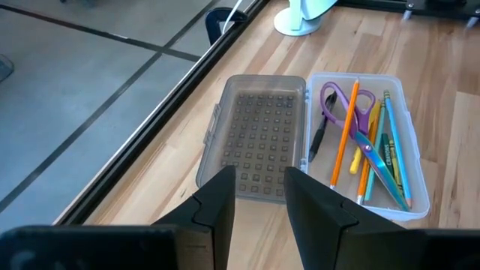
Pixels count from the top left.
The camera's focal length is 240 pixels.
Would you say the orange pencil at pixel 343,142 is less than 20 centimetres from the gripper's fingertips?
Options: No | Yes
Answer:
No
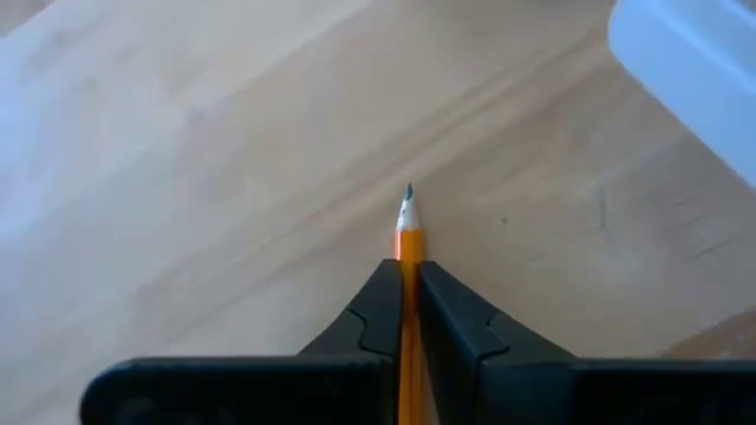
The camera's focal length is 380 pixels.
Would you say the orange pencil at pixel 409,241 is less than 0.9 centimetres from the gripper's fingertips?
Options: Yes | No
Answer:
No
